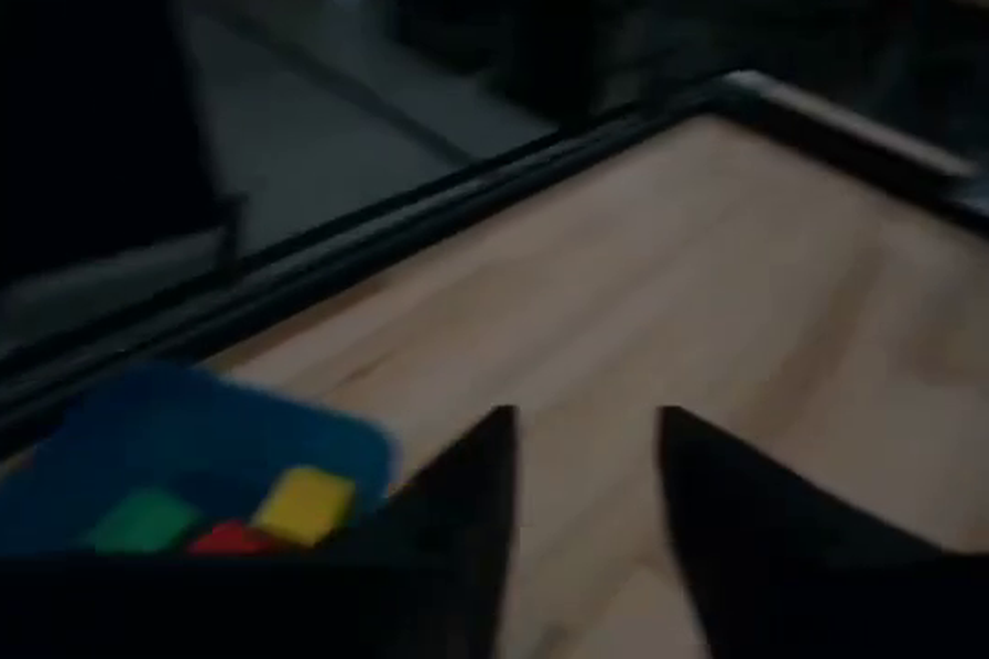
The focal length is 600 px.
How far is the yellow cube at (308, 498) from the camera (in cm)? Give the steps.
Physical size: about 2.8 cm
Edge pixels: (288, 538), (322, 471)
Size in pixels = sqrt((322 - 288)^2 + (538 - 471)^2) = 75 px
Distance from the camera = focal length * physical size / size in pixels = 600 * 2.8 / 75 = 22.4 cm
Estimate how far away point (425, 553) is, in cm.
5.8
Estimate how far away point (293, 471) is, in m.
0.240
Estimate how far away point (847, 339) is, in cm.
44.0
